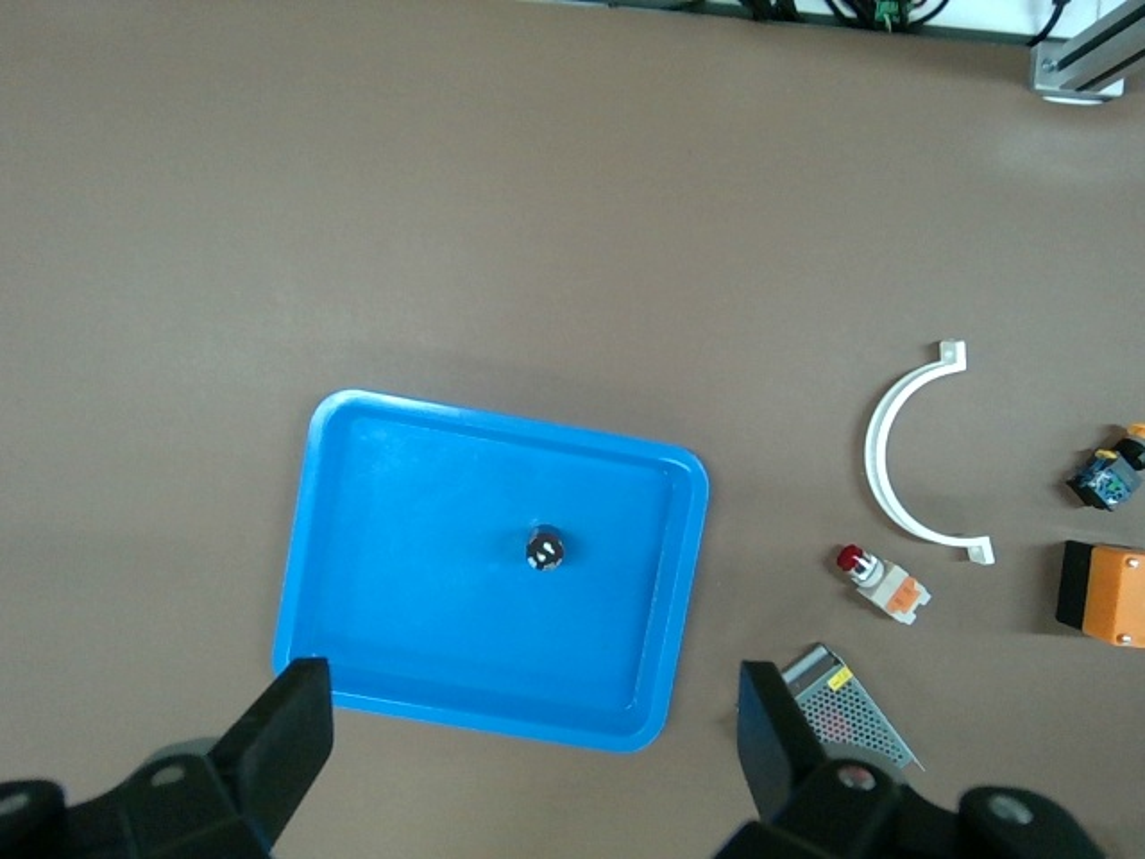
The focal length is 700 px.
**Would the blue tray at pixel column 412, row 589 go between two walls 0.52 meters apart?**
Yes

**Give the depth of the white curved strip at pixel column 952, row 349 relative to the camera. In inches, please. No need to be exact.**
Around 23 inches

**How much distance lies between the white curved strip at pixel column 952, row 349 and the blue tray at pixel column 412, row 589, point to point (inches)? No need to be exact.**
Around 20 inches

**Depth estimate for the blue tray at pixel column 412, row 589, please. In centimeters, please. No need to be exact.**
Around 60 centimeters

